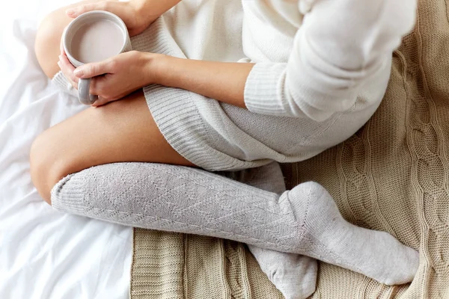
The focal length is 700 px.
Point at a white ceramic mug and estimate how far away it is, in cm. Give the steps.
Location: (78, 63)
Endpoints: (79, 101), (100, 10)
Size in the image = √((100 − 79)² + (101 − 10)²) = 93 px
Real size ≈ 13.6 cm
Distance from the camera = focal length × real size / size in the image = 700 × 13.6 / 93 = 102.4 cm
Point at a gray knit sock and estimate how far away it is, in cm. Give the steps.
Location: (234, 214)
Endpoints: (63, 178), (417, 256)
Size in the image = √((417 − 63)² + (256 − 178)²) = 362 px
Real size ≈ 53.5 cm
Distance from the camera = focal length × real size / size in the image = 700 × 53.5 / 362 = 103.5 cm
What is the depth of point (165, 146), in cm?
104.2
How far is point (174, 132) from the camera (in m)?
1.023
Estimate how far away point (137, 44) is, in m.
1.097
